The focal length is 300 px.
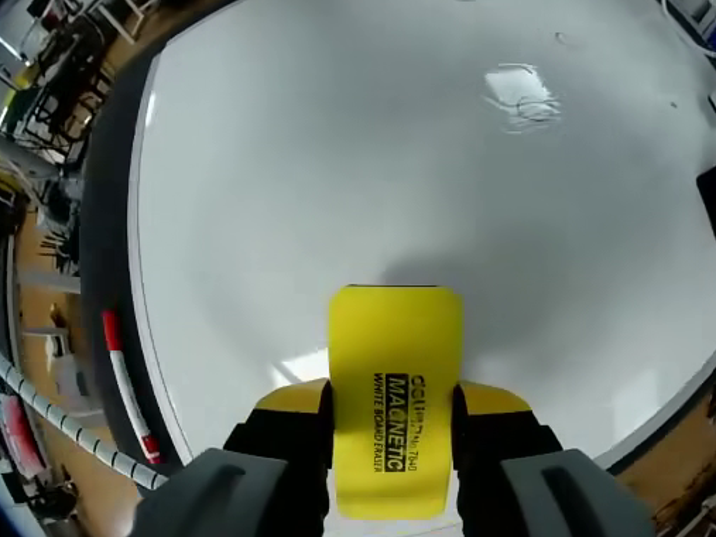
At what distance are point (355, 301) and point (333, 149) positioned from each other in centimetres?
12.4

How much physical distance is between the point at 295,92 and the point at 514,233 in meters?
0.190

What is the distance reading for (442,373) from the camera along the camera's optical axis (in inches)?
3.73

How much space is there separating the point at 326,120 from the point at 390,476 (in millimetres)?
210

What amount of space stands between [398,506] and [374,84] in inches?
9.94

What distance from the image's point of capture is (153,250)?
20.5 centimetres

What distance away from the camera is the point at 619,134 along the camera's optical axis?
0.493 ft

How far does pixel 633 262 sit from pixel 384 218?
0.178 metres

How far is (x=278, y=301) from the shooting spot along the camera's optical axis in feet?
0.588

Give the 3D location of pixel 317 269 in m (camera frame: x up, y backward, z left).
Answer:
(0.000, -0.177, 0.025)

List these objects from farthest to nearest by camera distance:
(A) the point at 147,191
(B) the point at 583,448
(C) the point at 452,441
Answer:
1. (A) the point at 147,191
2. (B) the point at 583,448
3. (C) the point at 452,441

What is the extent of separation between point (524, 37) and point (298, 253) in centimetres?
26.8

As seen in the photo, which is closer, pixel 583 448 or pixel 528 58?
pixel 583 448

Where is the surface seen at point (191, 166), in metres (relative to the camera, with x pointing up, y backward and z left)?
(0.082, -0.209, 0.141)

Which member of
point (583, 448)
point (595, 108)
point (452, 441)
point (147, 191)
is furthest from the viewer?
point (147, 191)

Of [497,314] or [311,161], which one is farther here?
[311,161]

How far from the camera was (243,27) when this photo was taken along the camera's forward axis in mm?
233

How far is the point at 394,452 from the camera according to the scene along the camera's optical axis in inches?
3.69

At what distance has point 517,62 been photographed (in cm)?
17.3

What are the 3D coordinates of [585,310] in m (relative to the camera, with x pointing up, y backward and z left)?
(-0.028, -0.144, -0.140)

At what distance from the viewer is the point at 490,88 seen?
0.570 feet

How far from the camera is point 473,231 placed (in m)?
0.164

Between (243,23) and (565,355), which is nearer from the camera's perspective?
(565,355)
